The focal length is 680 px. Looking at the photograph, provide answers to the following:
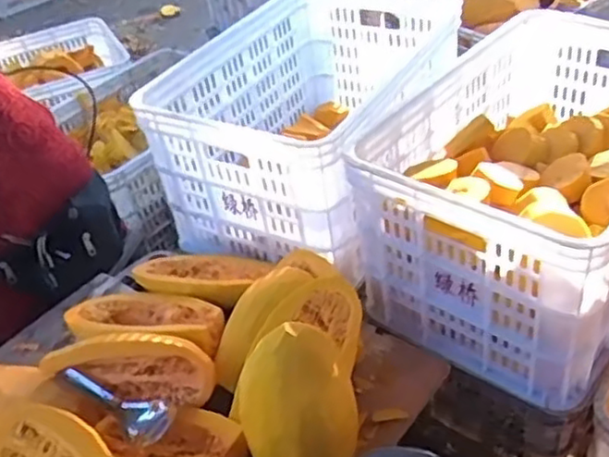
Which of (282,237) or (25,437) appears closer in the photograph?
(25,437)

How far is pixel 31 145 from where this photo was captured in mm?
1131

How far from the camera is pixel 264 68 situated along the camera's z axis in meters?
1.331

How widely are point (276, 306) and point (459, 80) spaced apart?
1.491ft

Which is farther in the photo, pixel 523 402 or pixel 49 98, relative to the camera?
pixel 49 98

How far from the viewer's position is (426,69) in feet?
3.984

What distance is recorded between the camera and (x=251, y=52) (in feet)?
4.201

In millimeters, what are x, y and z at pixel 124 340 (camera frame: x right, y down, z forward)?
(-229, 144, 897)

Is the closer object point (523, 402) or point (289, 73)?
point (523, 402)

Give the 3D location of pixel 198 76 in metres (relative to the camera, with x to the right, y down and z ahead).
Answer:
(-0.179, -0.258, 1.177)

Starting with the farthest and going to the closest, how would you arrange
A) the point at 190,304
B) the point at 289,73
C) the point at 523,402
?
the point at 289,73 → the point at 190,304 → the point at 523,402

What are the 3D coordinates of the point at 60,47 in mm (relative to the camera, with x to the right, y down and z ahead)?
(-696, -518, 2023)

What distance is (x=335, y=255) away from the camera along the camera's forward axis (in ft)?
3.463

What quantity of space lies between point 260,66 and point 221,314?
540 mm

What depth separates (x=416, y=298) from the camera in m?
0.930

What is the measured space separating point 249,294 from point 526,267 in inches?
15.11

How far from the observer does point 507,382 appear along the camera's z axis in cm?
89.6

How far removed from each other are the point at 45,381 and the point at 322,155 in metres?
0.458

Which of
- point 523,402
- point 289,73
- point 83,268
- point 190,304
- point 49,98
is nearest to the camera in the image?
point 523,402

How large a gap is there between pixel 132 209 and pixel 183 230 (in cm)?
35.1

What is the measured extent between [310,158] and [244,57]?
0.438 meters

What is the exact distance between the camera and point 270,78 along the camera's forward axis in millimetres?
1351

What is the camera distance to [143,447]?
2.744 ft
